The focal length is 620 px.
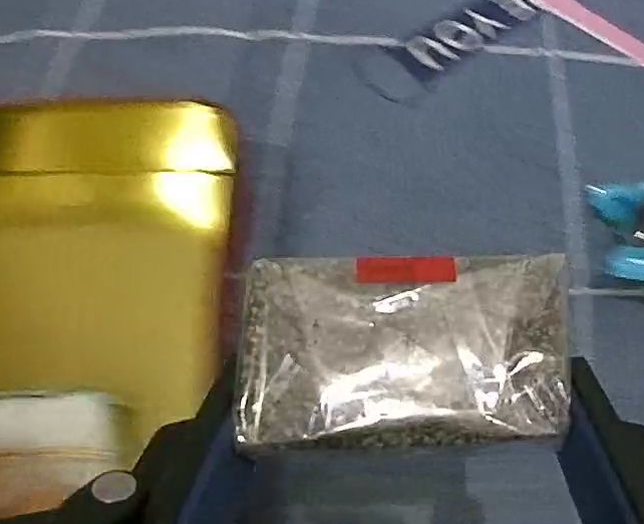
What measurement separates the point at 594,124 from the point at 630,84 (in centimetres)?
3.7

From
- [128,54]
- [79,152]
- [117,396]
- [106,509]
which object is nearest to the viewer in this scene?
[106,509]

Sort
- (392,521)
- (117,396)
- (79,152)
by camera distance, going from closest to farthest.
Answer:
(392,521) → (117,396) → (79,152)

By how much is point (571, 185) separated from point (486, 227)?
0.04 meters

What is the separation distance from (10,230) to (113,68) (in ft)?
0.32

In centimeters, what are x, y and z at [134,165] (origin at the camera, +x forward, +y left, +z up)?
(24.9, 7.9, 3.9)

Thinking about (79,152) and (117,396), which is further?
(79,152)

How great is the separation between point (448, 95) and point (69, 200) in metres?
0.18

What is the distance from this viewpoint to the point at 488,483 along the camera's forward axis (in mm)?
197

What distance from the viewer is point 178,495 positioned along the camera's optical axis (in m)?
0.08

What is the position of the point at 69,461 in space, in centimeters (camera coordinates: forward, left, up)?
(18.8, 8.6, -6.8)

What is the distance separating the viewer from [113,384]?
21.9 cm

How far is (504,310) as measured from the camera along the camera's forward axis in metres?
0.11

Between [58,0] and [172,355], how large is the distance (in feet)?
0.76

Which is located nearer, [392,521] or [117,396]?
[392,521]

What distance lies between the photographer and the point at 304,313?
10.7 centimetres

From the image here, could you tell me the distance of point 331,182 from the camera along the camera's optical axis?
0.25 metres

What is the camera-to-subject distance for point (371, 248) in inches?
9.40

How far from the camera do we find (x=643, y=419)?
0.656 ft

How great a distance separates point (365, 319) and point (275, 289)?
0.02m

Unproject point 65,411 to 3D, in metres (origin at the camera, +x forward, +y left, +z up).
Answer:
(0.197, 0.089, -0.052)

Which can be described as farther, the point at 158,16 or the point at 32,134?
the point at 158,16

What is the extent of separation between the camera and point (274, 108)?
27.1cm
